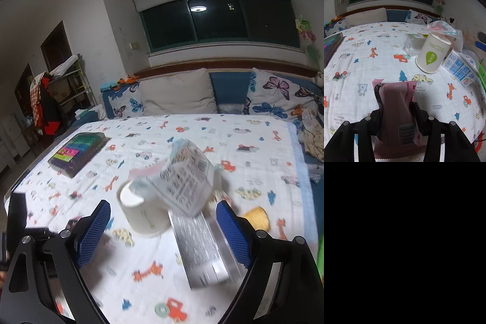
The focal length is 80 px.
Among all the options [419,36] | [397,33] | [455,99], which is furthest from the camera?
[397,33]

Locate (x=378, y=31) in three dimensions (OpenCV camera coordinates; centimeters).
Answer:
(-11.8, -23.3, 28.5)

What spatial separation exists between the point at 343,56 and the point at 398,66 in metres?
0.190

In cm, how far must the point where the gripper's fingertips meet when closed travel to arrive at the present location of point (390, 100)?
3.7

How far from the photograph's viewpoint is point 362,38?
244 mm

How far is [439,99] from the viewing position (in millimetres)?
151

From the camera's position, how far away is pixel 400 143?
6.7cm

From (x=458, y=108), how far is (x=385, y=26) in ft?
1.531

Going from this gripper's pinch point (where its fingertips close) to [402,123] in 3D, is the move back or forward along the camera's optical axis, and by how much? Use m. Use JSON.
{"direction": "back", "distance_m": 0.047}

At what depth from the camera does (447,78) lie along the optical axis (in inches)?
7.45

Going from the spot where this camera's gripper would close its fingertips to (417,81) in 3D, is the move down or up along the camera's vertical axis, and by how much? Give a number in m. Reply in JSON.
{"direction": "up", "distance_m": 0.040}

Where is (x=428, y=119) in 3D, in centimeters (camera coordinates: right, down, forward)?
(2.7, 4.1, 7.3)

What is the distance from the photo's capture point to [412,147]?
6.5 centimetres

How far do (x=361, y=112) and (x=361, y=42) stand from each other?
0.806ft

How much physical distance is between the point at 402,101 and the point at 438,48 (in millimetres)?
118

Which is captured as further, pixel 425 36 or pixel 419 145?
pixel 425 36

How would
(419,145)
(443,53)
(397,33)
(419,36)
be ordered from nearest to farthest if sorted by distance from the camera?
1. (419,145)
2. (443,53)
3. (419,36)
4. (397,33)

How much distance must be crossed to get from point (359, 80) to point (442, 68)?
8.59 inches

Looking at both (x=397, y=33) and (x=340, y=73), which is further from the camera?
(x=397, y=33)

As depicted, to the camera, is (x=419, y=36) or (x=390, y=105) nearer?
(x=390, y=105)

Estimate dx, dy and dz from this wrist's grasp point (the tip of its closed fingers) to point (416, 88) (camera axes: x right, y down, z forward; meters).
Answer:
(0.035, -0.027, 0.029)

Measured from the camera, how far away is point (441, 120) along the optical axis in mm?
126

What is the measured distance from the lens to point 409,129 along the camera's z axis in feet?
0.255

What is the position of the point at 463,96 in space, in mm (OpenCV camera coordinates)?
(167, 41, 167)

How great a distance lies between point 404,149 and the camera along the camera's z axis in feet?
0.204

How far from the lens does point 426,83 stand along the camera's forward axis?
0.167 meters

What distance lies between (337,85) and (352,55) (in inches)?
4.13
